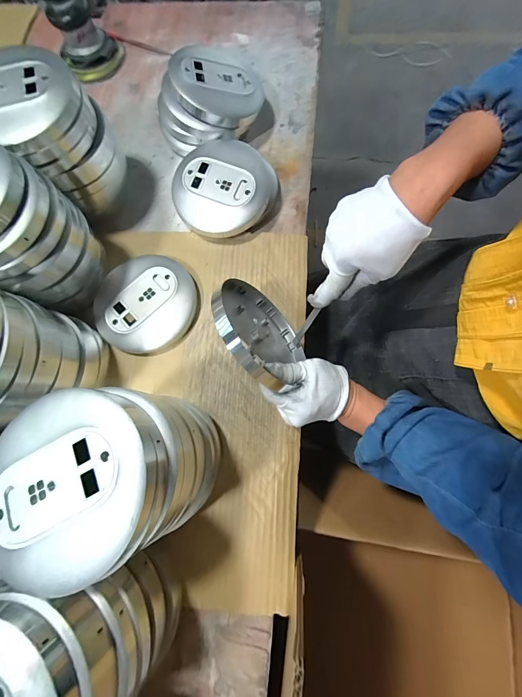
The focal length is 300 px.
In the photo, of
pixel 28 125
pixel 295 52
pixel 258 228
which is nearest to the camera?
pixel 28 125

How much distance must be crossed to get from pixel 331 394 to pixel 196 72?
463 mm

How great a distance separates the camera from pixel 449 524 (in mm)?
292

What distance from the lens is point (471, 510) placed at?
27.6 cm

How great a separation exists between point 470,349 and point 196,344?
0.306 metres

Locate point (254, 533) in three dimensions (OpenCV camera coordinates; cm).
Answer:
(-0.7, 20.0, 34.6)

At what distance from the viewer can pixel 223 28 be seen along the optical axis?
522 mm

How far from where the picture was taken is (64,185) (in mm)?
370

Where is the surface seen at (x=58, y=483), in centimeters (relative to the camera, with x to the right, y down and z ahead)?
(-14.4, 9.4, 22.6)

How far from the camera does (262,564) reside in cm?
33.6

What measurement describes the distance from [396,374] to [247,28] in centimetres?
67.3

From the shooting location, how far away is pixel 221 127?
0.416m

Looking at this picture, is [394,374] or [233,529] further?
[394,374]

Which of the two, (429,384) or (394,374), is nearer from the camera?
(429,384)

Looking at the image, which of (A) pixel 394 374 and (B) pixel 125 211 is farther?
(B) pixel 125 211

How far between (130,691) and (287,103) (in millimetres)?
736

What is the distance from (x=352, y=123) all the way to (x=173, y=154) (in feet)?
3.880

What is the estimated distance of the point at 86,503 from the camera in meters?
0.218

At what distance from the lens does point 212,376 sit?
0.394 meters

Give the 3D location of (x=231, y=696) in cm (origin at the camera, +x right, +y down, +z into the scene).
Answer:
(-2.9, 34.1, 32.4)

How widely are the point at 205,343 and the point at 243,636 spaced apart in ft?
1.034

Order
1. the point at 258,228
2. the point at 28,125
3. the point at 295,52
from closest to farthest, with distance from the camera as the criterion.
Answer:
1. the point at 28,125
2. the point at 258,228
3. the point at 295,52

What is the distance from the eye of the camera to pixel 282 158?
45.6 centimetres
